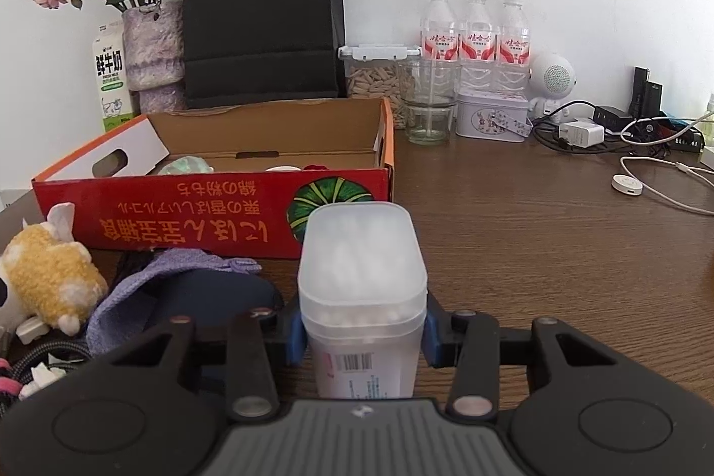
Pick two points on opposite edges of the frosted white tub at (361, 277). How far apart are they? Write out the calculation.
Physical size ≈ 3.6 cm
Edge pixels: (299, 299), (427, 299)
Apparent size = 427 − 299 = 128 px
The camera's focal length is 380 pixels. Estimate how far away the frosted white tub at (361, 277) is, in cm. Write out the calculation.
Depth = focal length × physical size ÷ apparent size = 380 × 3.6 ÷ 128 = 10.7 cm
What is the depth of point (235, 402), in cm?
5.6
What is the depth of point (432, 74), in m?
0.499
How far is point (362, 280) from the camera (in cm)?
10.4
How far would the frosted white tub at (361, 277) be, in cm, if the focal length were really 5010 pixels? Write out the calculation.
Depth = focal length × physical size ÷ apparent size = 5010 × 3.6 ÷ 128 = 140.9 cm
